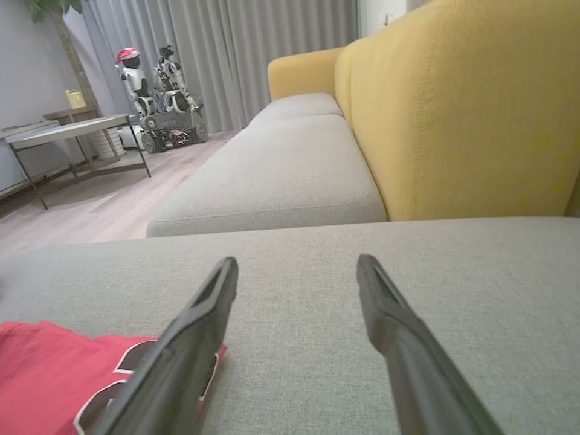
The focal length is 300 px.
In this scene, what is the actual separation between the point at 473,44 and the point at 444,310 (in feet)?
1.31

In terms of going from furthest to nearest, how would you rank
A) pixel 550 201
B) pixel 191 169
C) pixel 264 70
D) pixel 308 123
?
pixel 264 70 → pixel 191 169 → pixel 308 123 → pixel 550 201

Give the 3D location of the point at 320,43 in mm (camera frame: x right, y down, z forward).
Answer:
(336, -1913, 3407)

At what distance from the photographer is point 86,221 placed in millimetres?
1704

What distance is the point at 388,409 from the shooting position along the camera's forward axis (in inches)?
7.69

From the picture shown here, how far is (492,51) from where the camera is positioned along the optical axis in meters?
0.44

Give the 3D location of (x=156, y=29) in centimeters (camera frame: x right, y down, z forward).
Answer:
(-150.1, -211.1, 348.0)

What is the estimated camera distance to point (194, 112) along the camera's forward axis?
3.45 metres

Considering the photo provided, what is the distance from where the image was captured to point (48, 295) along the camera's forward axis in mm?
388

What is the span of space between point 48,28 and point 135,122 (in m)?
1.12

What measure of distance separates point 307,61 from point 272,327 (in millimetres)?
2825

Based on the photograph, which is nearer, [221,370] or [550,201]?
[221,370]

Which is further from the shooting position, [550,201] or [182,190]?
[182,190]

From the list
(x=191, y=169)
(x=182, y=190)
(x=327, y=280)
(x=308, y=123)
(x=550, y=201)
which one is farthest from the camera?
(x=191, y=169)

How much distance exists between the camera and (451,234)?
0.39 meters

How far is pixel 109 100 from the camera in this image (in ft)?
12.26

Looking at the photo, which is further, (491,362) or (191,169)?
(191,169)

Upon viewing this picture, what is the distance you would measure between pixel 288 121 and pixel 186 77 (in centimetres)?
280.9

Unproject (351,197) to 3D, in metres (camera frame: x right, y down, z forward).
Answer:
(0.132, -0.042, 0.648)

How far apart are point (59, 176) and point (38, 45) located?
4.453ft

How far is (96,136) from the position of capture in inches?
117.87

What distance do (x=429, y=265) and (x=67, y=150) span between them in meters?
3.14

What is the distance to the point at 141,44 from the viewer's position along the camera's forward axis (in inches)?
139.76
